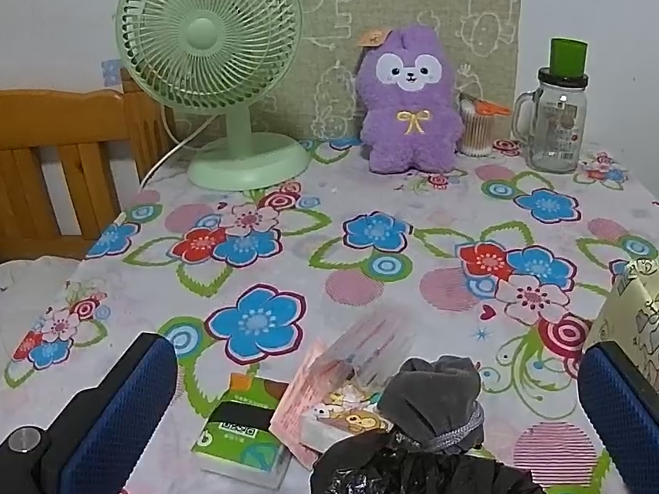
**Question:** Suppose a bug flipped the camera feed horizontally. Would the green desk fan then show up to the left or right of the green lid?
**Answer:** right

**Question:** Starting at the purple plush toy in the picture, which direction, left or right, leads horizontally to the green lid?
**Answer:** right

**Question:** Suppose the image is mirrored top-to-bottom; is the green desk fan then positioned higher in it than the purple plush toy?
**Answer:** no

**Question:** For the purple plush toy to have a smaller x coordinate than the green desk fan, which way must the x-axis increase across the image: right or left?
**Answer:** left

